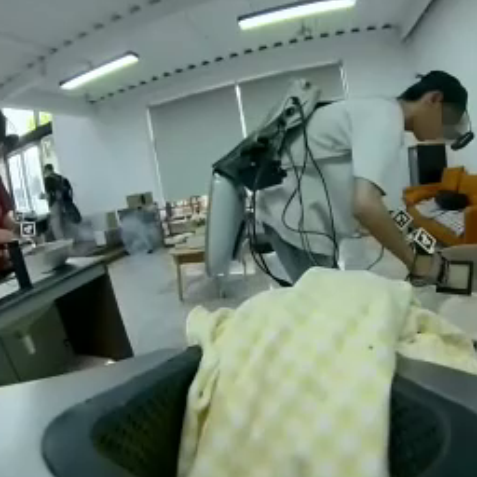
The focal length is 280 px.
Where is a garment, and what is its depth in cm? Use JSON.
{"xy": [356, 138], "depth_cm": 75.1}
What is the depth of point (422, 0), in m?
2.57
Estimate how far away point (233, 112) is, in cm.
441.1
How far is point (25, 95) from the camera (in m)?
3.25
